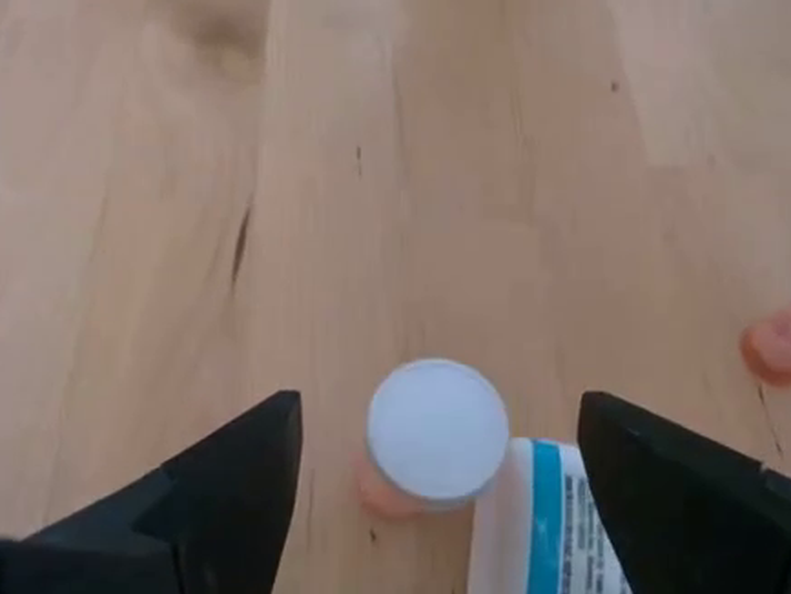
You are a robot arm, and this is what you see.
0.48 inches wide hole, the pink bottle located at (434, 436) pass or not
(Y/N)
N.
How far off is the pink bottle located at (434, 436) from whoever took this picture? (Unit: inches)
4.1 inches.
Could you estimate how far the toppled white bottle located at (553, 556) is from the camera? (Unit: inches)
4.8 inches.
